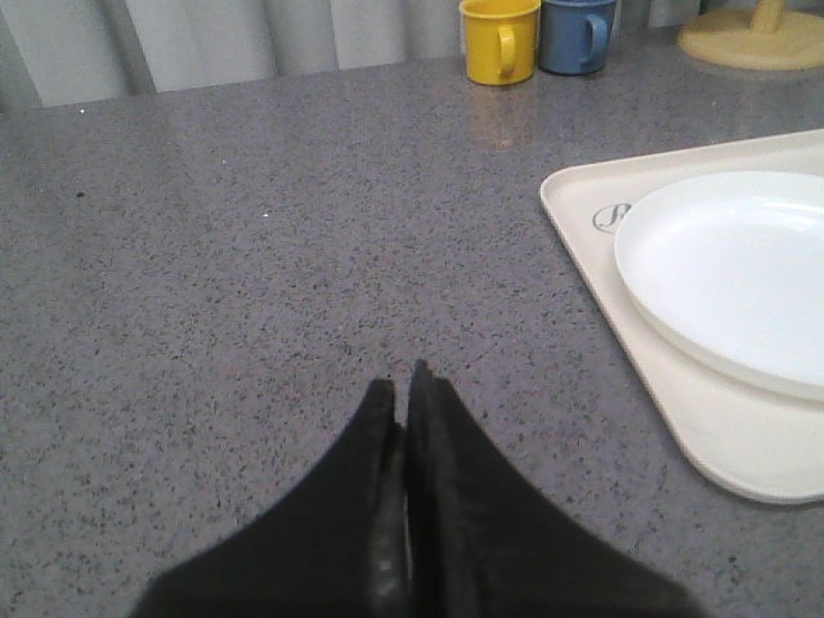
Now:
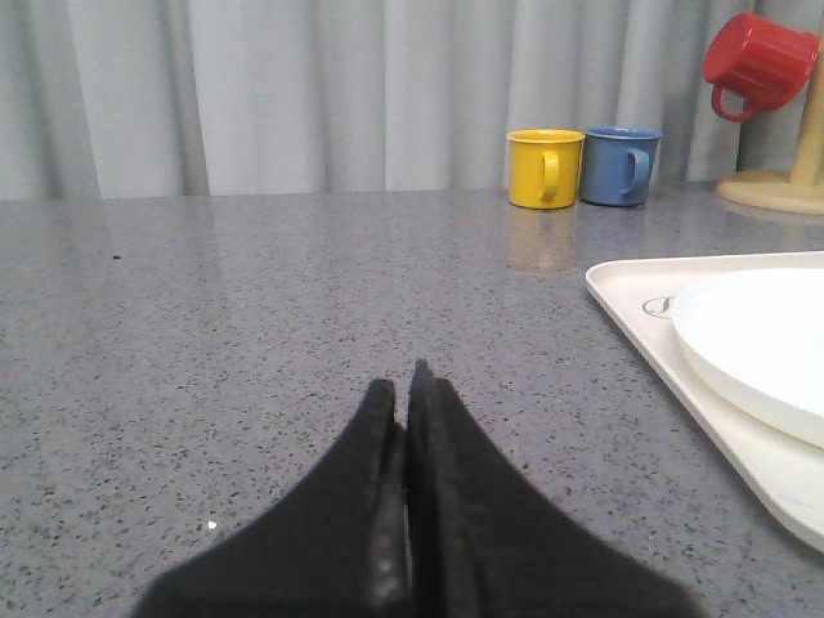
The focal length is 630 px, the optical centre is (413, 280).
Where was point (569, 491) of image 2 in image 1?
[521, 437]
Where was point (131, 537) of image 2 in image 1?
[164, 518]
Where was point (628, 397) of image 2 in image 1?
[574, 330]
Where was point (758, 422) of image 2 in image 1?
[684, 350]
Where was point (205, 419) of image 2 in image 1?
[204, 391]
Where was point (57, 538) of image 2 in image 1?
[104, 528]
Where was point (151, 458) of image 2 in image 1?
[165, 439]
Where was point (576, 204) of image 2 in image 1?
[534, 74]
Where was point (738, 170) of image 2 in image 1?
[701, 12]
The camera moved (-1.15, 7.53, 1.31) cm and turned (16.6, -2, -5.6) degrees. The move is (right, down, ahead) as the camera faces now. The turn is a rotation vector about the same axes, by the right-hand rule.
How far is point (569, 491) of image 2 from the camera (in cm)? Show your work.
In image 1: (521, 437)
Lens distortion: small
With the camera's turn undone = (521, 437) rotated by (-16.6, 2, 5.6) degrees = (532, 667)
Parallax in y = 667 - 491 = 176 px
Pixels from centre = 667 - 280 = 387 px
Depth = (focal length * move down - pixels from centre * move ahead) / parallax = (630 * 7.53 - 387 * 1.31) / 176 = (4743.9 - 506.97) / 176 = 4236.93 / 176 = 24.1 cm
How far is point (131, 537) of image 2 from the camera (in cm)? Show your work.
In image 1: (164, 518)
Lens distortion: small
With the camera's turn undone = (164, 518) rotated by (-16.6, 2, 5.6) degrees = (115, 723)
Parallax in y = 723 - 537 = 186 px
Pixels from centre = 723 - 280 = 443 px
Depth = (focal length * move down - pixels from centre * move ahead) / parallax = (630 * 7.53 - 443 * 1.31) / 186 = (4743.9 - 580.33) / 186 = 4163.57 / 186 = 22.4 cm
